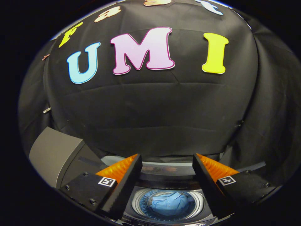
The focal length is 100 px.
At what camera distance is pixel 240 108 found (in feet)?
1.805

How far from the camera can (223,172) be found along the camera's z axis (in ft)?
0.220

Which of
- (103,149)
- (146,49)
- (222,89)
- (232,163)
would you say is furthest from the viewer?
(103,149)

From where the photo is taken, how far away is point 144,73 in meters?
0.538

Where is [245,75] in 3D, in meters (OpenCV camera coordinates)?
(0.640, -0.321, 0.412)

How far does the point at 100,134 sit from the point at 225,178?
98.4 centimetres

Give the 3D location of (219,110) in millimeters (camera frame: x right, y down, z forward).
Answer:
(486, -22, 592)

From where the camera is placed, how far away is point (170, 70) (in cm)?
50.8

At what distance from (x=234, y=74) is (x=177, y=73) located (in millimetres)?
397

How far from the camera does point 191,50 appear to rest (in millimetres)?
421

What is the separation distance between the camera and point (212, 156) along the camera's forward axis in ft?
3.098

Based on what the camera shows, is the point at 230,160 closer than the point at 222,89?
No

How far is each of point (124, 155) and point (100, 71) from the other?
0.972 metres

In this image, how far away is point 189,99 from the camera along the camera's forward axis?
0.589 m

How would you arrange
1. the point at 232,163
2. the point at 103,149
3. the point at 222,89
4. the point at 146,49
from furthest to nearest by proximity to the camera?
1. the point at 103,149
2. the point at 232,163
3. the point at 222,89
4. the point at 146,49

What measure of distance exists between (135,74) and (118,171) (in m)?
0.566

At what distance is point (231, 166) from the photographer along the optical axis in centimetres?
63.6

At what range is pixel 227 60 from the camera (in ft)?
1.312

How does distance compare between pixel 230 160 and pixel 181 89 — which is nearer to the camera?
pixel 181 89

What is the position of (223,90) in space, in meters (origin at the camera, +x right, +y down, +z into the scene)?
(0.462, -0.175, 0.517)

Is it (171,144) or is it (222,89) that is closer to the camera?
(222,89)

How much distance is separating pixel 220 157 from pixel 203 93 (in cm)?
98.1

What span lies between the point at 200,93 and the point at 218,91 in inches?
5.37
